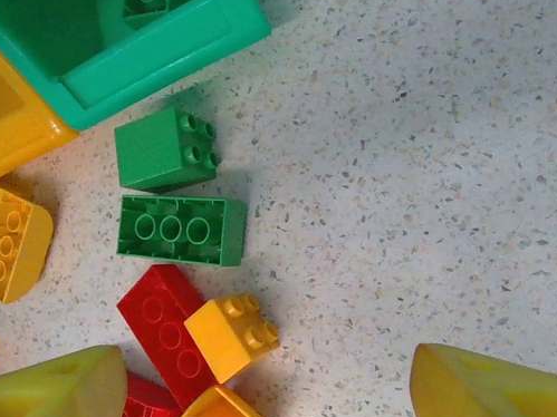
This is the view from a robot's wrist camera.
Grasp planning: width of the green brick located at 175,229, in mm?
Around 31 mm
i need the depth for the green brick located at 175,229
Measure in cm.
Around 22.3 cm
